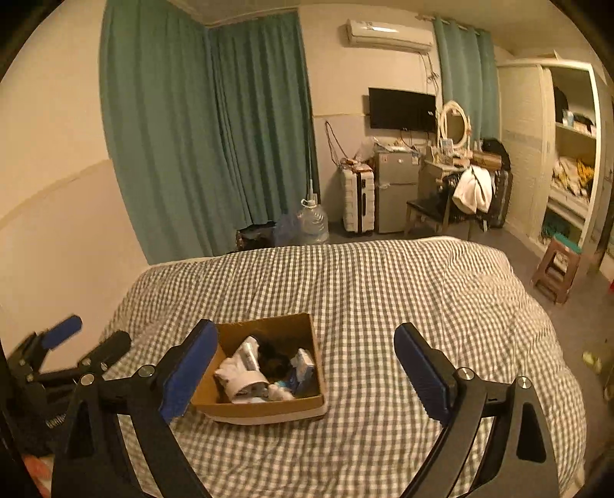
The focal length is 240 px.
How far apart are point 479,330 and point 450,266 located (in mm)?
284

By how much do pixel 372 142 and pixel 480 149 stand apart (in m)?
1.203

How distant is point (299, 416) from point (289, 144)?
7.217 feet

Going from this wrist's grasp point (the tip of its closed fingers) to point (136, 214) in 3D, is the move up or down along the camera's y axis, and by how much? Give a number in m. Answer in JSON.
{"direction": "up", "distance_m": 0.285}

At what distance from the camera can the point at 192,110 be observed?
4.819 feet

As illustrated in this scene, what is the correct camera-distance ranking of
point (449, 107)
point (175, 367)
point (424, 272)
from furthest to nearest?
1. point (449, 107)
2. point (424, 272)
3. point (175, 367)

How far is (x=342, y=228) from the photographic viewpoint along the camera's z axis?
7.905 feet

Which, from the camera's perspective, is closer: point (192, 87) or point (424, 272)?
point (424, 272)

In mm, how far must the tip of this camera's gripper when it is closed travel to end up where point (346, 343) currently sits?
413

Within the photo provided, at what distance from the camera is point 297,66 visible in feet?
5.299

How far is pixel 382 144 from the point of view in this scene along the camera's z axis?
1.976 meters

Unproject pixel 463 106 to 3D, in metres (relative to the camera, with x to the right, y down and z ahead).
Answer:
(1.602, -1.541, 1.599)

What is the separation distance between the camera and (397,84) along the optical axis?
1678 millimetres

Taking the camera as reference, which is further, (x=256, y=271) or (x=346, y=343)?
(x=256, y=271)

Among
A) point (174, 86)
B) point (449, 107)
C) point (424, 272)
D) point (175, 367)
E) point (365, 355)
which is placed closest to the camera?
point (175, 367)

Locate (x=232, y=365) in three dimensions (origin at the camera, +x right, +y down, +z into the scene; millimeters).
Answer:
(-147, 217, 431)

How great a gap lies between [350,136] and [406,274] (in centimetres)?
187.9

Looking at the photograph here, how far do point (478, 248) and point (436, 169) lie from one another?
1433 millimetres

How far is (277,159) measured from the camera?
83.79 inches

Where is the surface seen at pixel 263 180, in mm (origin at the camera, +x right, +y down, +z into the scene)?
(-425, -798, 2282)

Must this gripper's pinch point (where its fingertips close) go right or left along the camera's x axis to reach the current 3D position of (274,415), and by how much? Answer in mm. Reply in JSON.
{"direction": "left", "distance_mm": 52}

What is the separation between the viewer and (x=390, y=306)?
22.67 inches

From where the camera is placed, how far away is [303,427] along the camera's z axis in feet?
1.203

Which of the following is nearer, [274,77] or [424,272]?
[424,272]

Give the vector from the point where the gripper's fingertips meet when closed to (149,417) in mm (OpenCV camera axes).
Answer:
(-49, 12, -81)

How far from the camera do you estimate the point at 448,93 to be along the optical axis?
5.162 ft

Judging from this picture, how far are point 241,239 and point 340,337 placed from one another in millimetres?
2098
